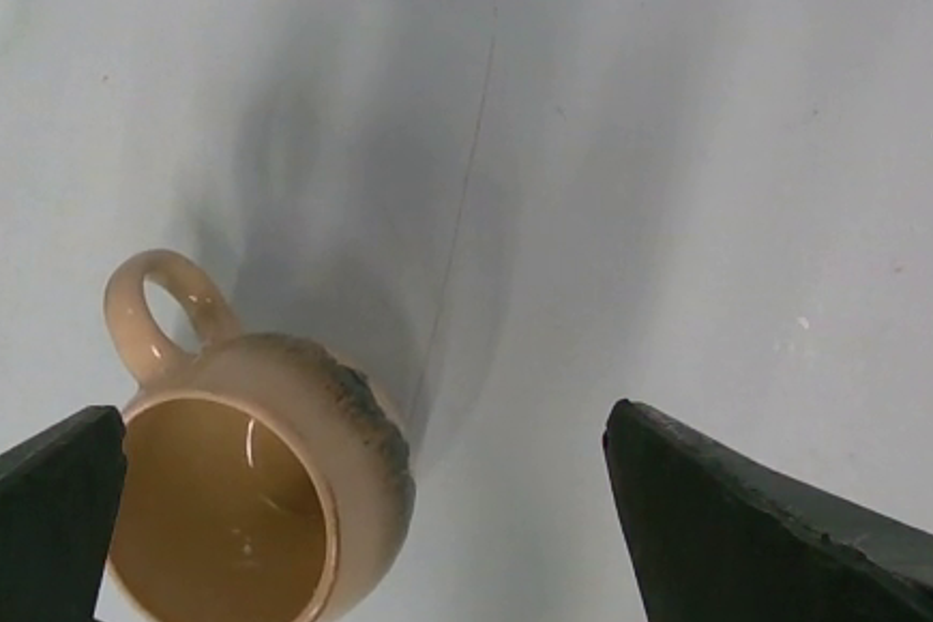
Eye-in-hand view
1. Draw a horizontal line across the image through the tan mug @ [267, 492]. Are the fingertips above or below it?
In the image, the fingertips are above the tan mug @ [267, 492].
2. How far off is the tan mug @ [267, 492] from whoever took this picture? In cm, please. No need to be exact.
It's 32 centimeters away.
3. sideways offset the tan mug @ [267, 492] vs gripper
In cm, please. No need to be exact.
Around 4 centimeters left.
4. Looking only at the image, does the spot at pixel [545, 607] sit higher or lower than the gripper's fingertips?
In the image, the spot at pixel [545, 607] appears lower than the gripper's fingertips.
